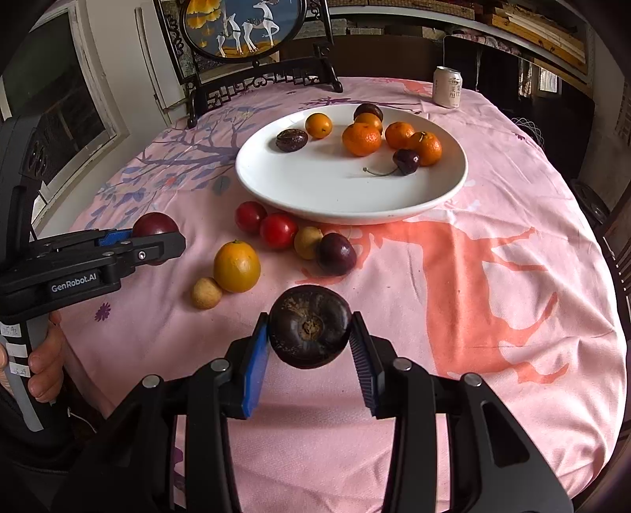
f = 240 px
Depth reading at the spot at (170, 237) in centimetres? Reply in plain English.
Roughly 14.6cm from the viewpoint.
Depth reading at the spot at (245, 92) in centimetres? Reply in plain English.
Roughly 56.7cm from the viewpoint.
Depth reading at the spot at (221, 293) in centimetres? Reply in plain English.
Roughly 17.3cm from the viewpoint.
Depth reading at the spot at (235, 251) in centimetres? Reply in plain English.
Roughly 16.7cm from the viewpoint.
Depth reading at the spot at (202, 331) in centimetres? Reply in plain English.
Roughly 16.2cm from the viewpoint.
